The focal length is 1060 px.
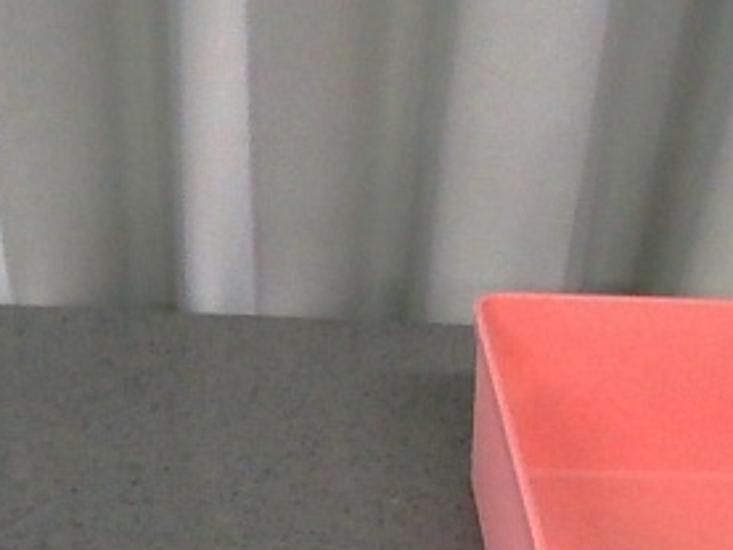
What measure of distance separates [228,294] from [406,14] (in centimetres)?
21.1

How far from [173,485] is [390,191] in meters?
0.249

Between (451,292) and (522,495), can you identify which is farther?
(451,292)

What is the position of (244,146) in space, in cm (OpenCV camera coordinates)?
(-7.4, -7.7, 63.1)

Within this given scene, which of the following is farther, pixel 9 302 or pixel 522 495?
pixel 9 302

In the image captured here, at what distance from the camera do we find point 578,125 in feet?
2.056

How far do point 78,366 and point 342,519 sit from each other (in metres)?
0.207

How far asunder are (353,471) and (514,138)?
0.732 feet

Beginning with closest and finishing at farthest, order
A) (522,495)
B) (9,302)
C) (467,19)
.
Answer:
(522,495) → (467,19) → (9,302)

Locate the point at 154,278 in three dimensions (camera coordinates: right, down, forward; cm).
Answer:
(-14.7, 0.3, 72.3)

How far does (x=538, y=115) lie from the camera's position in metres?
0.628

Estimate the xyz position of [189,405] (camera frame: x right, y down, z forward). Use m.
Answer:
(-0.103, 0.076, 0.602)

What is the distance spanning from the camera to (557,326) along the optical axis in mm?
529

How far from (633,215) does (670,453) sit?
0.187m

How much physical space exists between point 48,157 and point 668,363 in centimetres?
38.3

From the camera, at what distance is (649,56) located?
2.091 feet

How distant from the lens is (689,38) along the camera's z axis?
25.22 inches

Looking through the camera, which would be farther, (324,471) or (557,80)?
(557,80)

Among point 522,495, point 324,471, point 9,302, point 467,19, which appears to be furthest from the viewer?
point 9,302

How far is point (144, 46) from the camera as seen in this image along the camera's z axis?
639 millimetres

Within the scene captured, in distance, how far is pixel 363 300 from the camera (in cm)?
72.4

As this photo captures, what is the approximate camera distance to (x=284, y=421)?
1.951 feet

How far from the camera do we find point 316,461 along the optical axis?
0.564 metres
